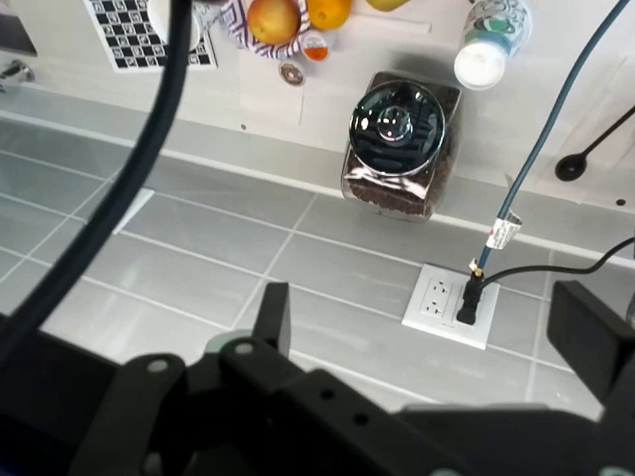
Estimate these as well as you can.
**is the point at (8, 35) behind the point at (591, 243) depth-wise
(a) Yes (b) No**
a

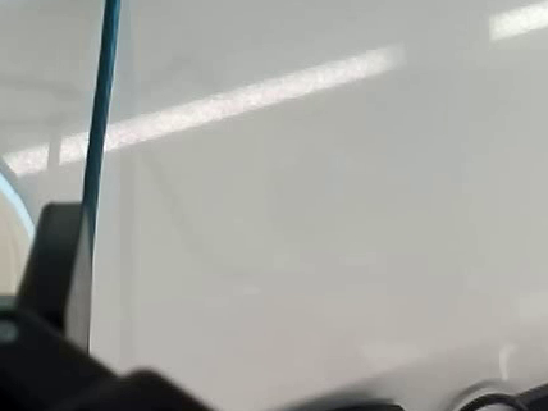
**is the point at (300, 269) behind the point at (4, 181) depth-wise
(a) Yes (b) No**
a

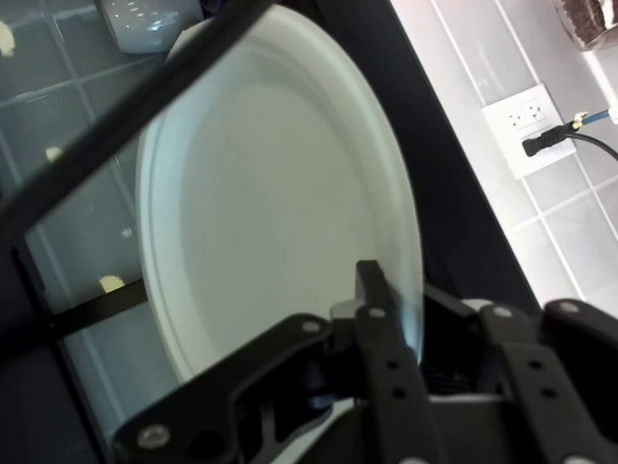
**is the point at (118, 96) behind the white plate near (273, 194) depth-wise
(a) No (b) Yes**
b

